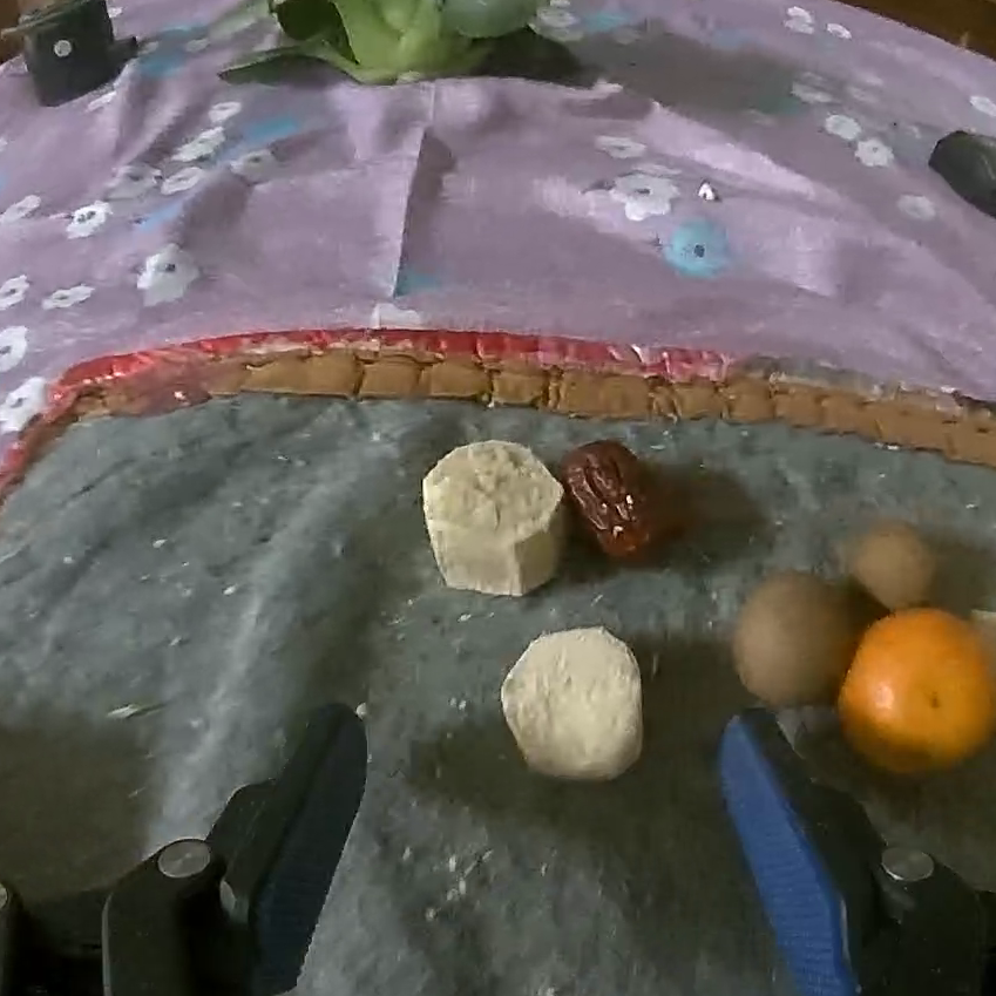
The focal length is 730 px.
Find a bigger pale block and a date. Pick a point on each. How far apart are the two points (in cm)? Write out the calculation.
Bigger pale block: at (490, 532), depth ≈ 13.7 cm
Date: at (609, 500), depth ≈ 14.3 cm
Difference in the image plane ≈ 2.4 cm
Depth difference = 14.3 - 13.7 = 0.6 cm
Distance = √(difference in the image plane² + depth difference²) = √(2.4² + 0.6²) = 2.5 cm
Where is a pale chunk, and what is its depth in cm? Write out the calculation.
Location: (574, 703)
Edges: (568, 629), (574, 781)
Span in the image = √((574 - 568)² + (781 - 629)²) = 152 px
True span ≈ 2.7 cm
Depth = focal length × true span / span in the image = 730 × 2.7 / 152 = 13.0 cm
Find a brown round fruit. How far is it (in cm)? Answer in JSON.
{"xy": [788, 636], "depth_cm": 12.8}
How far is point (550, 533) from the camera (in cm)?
14.1
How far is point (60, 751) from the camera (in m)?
0.123
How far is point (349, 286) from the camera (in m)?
0.201
